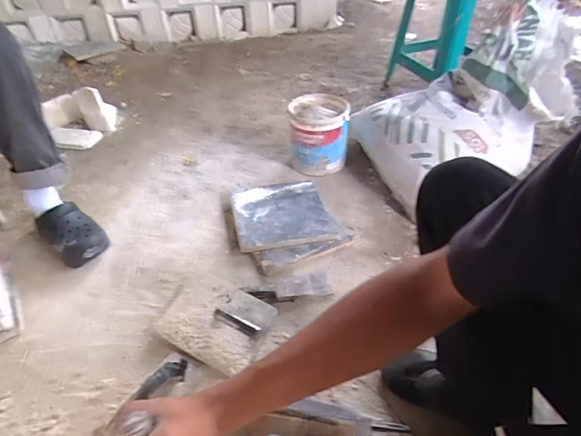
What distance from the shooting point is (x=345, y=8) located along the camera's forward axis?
253.1cm

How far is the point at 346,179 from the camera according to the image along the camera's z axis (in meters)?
1.239

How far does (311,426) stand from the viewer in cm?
59.9

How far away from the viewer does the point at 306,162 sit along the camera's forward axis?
1.197m

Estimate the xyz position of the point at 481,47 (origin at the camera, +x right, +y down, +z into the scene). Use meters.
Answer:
(0.488, -0.435, 1.027)

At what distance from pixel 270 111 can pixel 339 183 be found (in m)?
0.477

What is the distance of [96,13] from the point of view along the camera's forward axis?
190.1 centimetres

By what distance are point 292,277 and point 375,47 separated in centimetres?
166.7

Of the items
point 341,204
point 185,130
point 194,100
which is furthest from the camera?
point 194,100

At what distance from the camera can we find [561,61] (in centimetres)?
110.1

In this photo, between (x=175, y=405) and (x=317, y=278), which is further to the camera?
(x=317, y=278)

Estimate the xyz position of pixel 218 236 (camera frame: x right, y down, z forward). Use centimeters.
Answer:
(-18.5, 4.7, 102.5)

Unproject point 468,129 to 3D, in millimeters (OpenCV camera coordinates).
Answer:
(471, -233, 1063)

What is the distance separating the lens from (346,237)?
1.034 meters

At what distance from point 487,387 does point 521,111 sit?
769 millimetres

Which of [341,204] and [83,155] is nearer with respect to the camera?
[341,204]

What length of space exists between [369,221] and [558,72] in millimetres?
669

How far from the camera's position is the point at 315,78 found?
1.762 meters

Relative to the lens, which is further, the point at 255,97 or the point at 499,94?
the point at 255,97

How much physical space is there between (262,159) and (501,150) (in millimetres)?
693

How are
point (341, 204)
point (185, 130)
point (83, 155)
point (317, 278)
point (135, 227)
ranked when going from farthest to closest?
1. point (185, 130)
2. point (83, 155)
3. point (341, 204)
4. point (135, 227)
5. point (317, 278)

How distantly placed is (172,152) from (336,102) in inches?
21.78

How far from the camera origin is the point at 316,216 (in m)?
1.070
